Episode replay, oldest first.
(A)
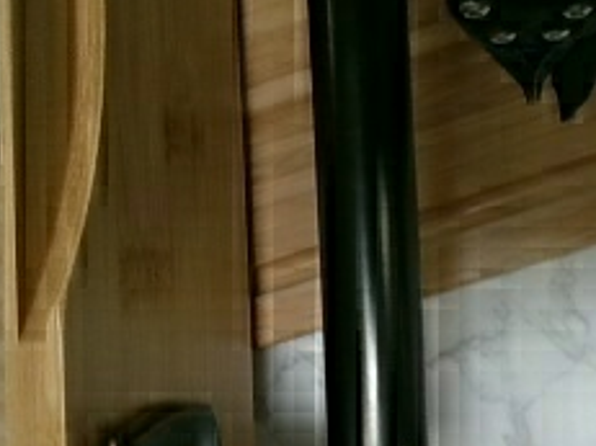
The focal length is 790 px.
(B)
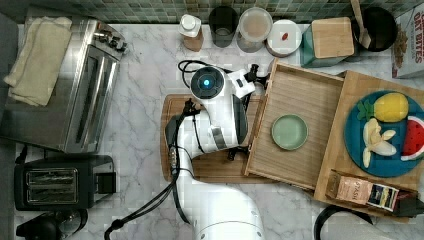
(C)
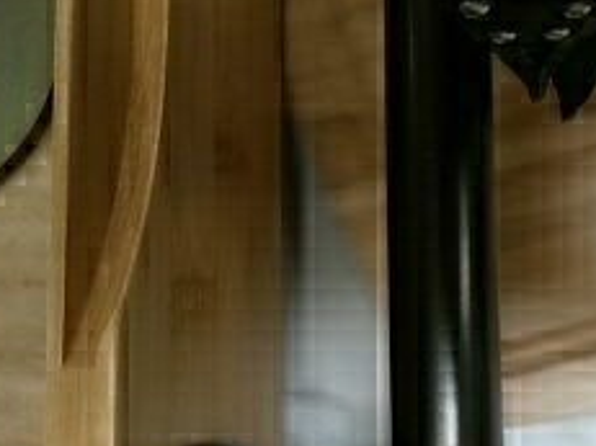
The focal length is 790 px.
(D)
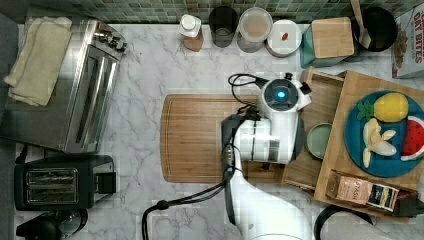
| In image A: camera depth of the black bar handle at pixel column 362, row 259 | 16.6 cm |
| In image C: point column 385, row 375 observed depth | 23.9 cm |
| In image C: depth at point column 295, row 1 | 24.6 cm |
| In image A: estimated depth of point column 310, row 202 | 24.9 cm |
